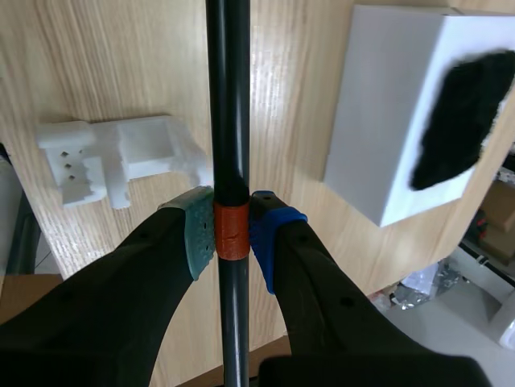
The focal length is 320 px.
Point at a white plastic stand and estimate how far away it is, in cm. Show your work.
Pixel: (121, 157)
Edge pixels: (50, 168), (207, 158)
Apparent size = √((207 − 50)² + (168 − 158)²) = 157 px
Real size ≈ 9.1 cm
Distance = focal length × real size / apparent size = 320 × 9.1 / 157 = 18.5 cm
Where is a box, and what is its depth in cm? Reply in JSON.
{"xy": [379, 122], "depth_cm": 22.8}
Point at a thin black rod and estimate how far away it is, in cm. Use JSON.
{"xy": [228, 97], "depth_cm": 8.9}
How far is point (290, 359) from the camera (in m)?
0.04
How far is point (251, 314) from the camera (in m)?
0.39
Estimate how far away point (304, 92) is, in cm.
24.8
